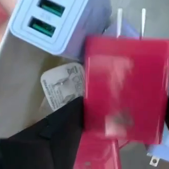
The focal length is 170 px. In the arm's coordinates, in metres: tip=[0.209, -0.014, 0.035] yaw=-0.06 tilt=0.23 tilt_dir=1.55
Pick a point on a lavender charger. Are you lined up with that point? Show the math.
Lavender charger: at (61, 19)
Going straight down, the gripper lands at: (125, 104)
Gap right in the image ≈ -0.032 m
Gap up in the image ≈ 0.047 m
Image right, in the arm's axes = (cos(yaw), sin(yaw)) = (cos(-0.06), sin(-0.06)) = (0.998, -0.060)
Image up, in the arm's axes = (-sin(yaw), cos(yaw)) = (0.060, 0.998)
Move = gap right × image right + gap up × image up = -0.032 × (0.998, -0.060) + 0.047 × (0.060, 0.998) = (-0.029, 0.049) m
Target = tip + move = (0.209, -0.014) + (-0.029, 0.049) = (0.180, 0.035) m
Distance to move = √((-0.029)² + 0.049²) = 0.057 m
Lined up (within 0.02 m)? 0.057 ≥ 0.02, so no
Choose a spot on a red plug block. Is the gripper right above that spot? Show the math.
Red plug block: at (125, 81)
Going straight down, the gripper lands at: (125, 104)
Gap right in the image ≈ -0.002 m
Gap up in the image ≈ 0.018 m
Image right, in the arm's axes = (cos(yaw), sin(yaw)) = (cos(-0.06), sin(-0.06)) = (0.998, -0.060)
Image up, in the arm's axes = (-sin(yaw), cos(yaw)) = (0.060, 0.998)
Move = gap right × image right + gap up × image up = -0.002 × (0.998, -0.060) + 0.018 × (0.060, 0.998) = (-0.001, 0.018) m
Target = tip + move = (0.209, -0.014) + (-0.001, 0.018) = (0.208, 0.004) m
Distance to move = √((-0.001)² + 0.018²) = 0.018 m
Lined up (within 0.02 m)? 0.018 < 0.02, so yes
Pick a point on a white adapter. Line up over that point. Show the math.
White adapter: at (62, 88)
Going straight down, the gripper lands at: (125, 104)
Gap right in the image ≈ -0.043 m
Gap up in the image ≈ 0.008 m
Image right, in the arm's axes = (cos(yaw), sin(yaw)) = (cos(-0.06), sin(-0.06)) = (0.998, -0.060)
Image up, in the arm's axes = (-sin(yaw), cos(yaw)) = (0.060, 0.998)
Move = gap right × image right + gap up × image up = -0.043 × (0.998, -0.060) + 0.008 × (0.060, 0.998) = (-0.042, 0.011) m
Target = tip + move = (0.209, -0.014) + (-0.042, 0.011) = (0.167, -0.003) m
Distance to move = √((-0.042)² + 0.011²) = 0.043 m
Lined up before the move (within 0.02 m)? 0.043 ≥ 0.02, so no
